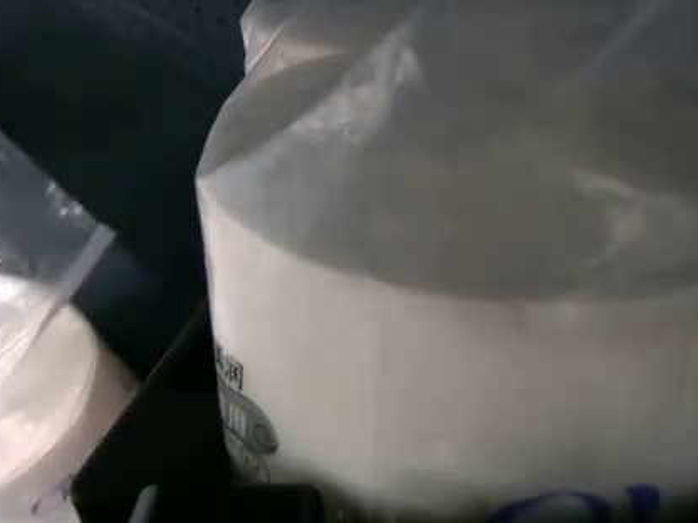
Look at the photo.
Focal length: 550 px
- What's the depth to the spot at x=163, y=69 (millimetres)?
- 538 millimetres
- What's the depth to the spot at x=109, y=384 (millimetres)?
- 203 millimetres
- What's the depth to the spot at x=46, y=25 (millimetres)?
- 591 millimetres
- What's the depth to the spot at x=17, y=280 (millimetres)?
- 200 millimetres
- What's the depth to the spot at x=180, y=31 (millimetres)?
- 523 millimetres
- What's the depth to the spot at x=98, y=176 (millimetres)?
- 461 millimetres
